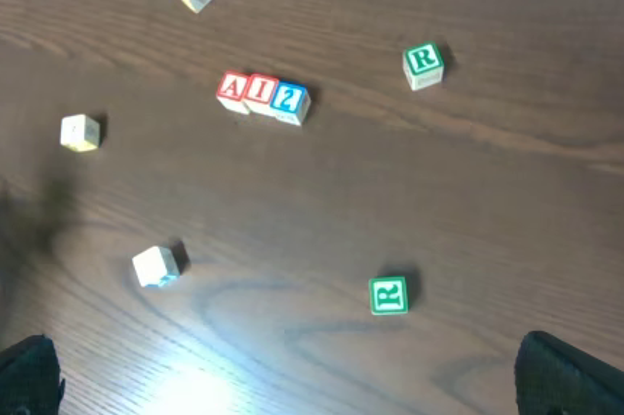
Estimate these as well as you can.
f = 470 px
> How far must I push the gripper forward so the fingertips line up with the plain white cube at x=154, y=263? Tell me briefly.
Something like 31.9 cm.
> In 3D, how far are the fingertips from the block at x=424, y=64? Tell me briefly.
Something like 40.2 cm.
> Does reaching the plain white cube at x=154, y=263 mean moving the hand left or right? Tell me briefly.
That's left.
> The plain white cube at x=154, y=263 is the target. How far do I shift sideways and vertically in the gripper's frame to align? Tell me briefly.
Shift 12.5 cm left and 17.7 cm down.
